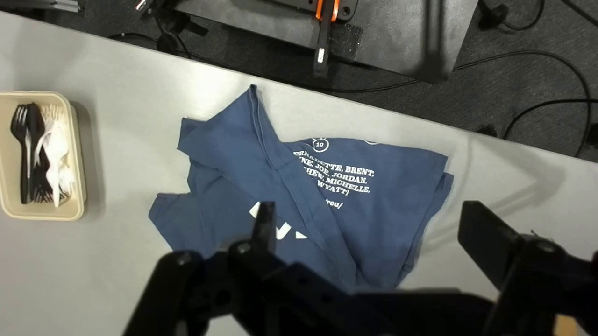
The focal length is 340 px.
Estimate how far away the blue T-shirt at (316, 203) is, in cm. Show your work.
Actual size ≈ 42.8 cm
Edges: (188, 158), (422, 240)
Apparent size = √((422 - 188)² + (240 - 158)²) = 248 px
Depth = focal length · actual size / apparent size = 340 · 42.8 / 248 = 58.7 cm
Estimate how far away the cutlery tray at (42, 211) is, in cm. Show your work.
Actual size ≈ 22.6 cm
Edges: (43, 91), (43, 220)
Apparent size = 220 - 91 = 129 px
Depth = focal length · actual size / apparent size = 340 · 22.6 / 129 = 59.6 cm
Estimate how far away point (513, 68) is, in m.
1.205
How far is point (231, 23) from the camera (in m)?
0.498
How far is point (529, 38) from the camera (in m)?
1.176
